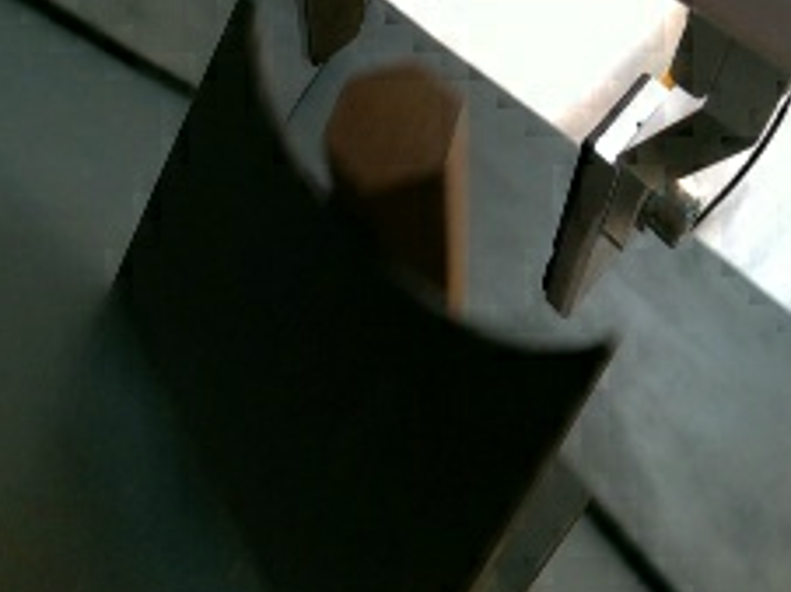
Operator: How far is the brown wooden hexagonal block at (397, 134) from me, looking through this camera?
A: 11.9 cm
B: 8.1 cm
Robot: A
